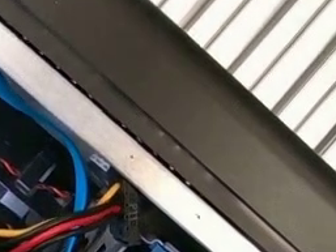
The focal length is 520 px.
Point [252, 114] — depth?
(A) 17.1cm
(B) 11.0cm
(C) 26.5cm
(A) 17.1cm
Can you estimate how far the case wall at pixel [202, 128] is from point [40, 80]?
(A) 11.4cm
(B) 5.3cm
(B) 5.3cm
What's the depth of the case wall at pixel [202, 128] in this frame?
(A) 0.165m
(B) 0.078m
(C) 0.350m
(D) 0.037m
(A) 0.165m
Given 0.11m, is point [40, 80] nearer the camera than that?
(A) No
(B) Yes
(A) No
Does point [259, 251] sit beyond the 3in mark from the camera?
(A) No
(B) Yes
(B) Yes
